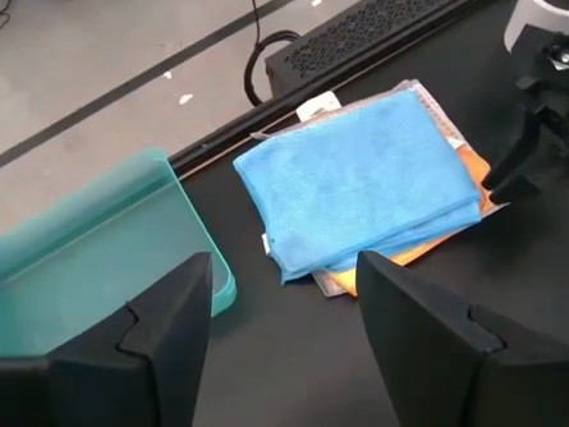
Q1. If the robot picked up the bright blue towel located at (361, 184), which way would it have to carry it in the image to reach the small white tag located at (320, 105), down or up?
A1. up

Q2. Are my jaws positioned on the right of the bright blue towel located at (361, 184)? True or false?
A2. false

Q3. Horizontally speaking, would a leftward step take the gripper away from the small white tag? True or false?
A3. true

